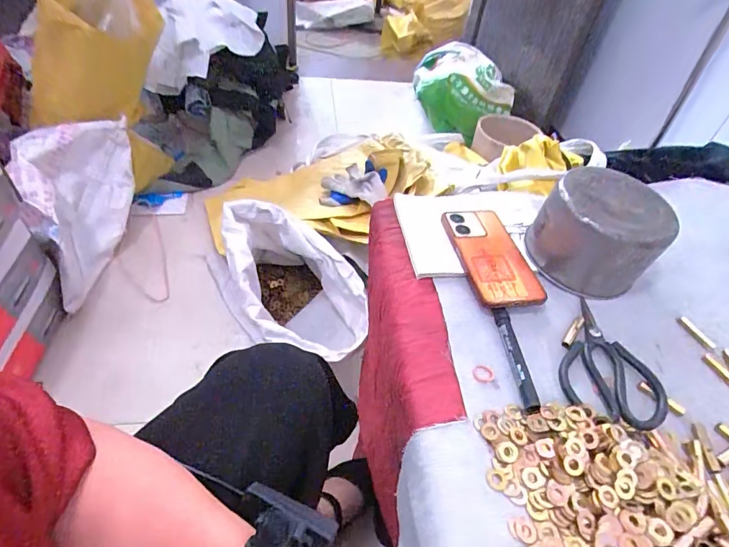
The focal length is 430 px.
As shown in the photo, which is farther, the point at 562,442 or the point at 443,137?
the point at 443,137

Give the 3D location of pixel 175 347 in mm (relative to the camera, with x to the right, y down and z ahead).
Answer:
(-396, 154, 892)

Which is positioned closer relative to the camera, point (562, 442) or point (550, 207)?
point (562, 442)

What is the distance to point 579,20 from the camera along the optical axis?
1147 mm

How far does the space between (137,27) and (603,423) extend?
0.922m

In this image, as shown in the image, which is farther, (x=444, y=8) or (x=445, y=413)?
(x=444, y=8)

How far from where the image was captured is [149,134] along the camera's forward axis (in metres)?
1.129

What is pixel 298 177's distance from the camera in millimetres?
1115

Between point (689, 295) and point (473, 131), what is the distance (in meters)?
1.016

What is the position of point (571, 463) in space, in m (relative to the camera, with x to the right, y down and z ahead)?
(0.172, 0.159, 0.356)

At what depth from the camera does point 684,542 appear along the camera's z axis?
0.312 metres

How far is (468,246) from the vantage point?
1.686ft

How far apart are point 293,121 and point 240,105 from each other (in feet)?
0.724

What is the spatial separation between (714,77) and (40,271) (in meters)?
1.342

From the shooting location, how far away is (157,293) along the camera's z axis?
3.094 feet

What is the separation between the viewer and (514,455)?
1.206ft

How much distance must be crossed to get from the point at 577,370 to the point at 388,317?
0.198 meters

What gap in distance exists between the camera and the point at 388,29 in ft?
5.097

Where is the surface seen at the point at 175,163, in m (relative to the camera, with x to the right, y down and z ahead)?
(-0.469, -0.274, 1.057)

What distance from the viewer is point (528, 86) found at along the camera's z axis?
130.8cm

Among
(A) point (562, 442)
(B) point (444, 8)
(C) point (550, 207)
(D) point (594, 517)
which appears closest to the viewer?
(D) point (594, 517)

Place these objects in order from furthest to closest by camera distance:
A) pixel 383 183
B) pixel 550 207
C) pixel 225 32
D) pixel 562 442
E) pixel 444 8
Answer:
pixel 444 8 → pixel 383 183 → pixel 225 32 → pixel 550 207 → pixel 562 442

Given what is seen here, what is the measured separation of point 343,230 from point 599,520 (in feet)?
2.230
